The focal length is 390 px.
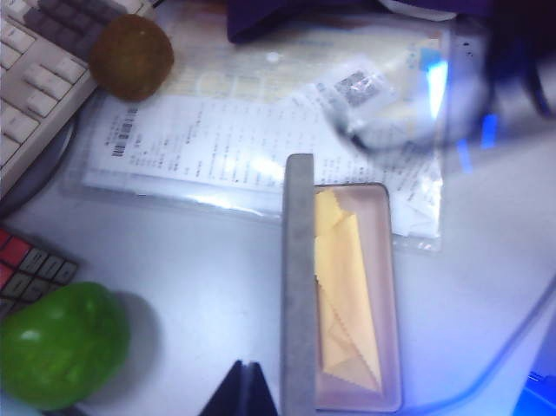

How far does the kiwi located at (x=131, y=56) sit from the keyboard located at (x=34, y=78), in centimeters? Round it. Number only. 9
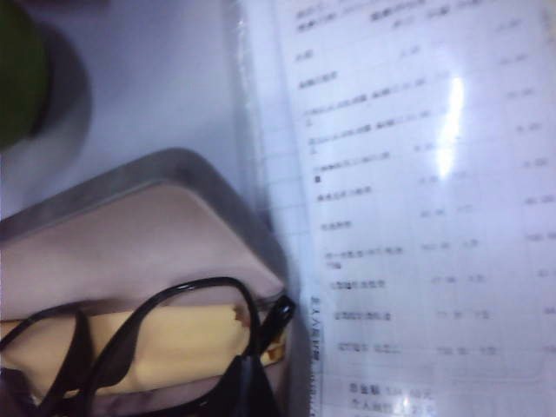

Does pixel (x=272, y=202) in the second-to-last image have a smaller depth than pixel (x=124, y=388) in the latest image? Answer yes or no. No
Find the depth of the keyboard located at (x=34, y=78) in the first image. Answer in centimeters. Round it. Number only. 34
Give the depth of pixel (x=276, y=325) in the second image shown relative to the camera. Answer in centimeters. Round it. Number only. 13
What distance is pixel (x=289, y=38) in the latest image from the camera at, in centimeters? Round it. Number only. 15
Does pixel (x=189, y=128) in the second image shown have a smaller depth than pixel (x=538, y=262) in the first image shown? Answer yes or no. Yes
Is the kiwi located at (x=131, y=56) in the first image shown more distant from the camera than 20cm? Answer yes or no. Yes
